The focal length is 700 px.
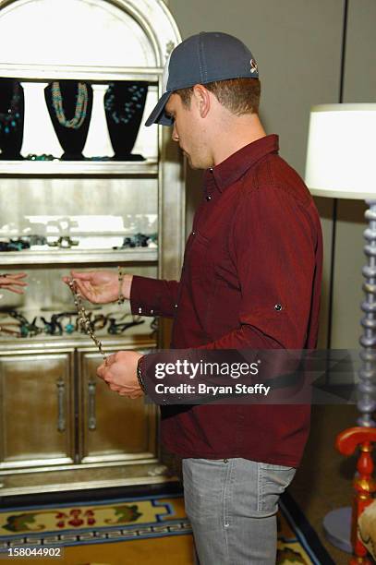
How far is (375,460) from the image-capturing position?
3391mm

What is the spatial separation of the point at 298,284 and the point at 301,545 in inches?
64.2

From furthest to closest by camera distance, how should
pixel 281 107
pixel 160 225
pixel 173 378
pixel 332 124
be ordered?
pixel 281 107 > pixel 160 225 > pixel 332 124 > pixel 173 378

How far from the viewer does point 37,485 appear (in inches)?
124

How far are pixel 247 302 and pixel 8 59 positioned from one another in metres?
2.04

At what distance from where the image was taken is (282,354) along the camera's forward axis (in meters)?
1.51

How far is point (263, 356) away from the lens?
1.51 metres

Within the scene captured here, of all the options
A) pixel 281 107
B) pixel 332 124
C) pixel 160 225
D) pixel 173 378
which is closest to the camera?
pixel 173 378

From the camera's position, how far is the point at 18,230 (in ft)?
10.5

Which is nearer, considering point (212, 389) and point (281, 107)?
point (212, 389)

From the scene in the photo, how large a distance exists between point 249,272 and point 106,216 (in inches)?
73.1

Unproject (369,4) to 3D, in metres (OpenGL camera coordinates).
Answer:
(0.93, 1.43, -3.60)

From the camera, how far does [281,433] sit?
1.70m

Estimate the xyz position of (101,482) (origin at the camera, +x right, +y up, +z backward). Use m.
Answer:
(-0.39, -0.91, -3.19)

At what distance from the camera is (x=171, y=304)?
2117 millimetres

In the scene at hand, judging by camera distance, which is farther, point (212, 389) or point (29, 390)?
point (29, 390)

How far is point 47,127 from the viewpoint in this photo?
315 cm

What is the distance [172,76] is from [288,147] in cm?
205

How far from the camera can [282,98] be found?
3604 mm

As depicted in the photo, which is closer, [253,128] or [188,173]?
[253,128]

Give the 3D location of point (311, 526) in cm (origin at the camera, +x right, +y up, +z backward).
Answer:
(50, -99, -286)

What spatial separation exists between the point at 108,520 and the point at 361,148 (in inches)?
71.1

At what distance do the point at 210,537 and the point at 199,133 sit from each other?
100cm
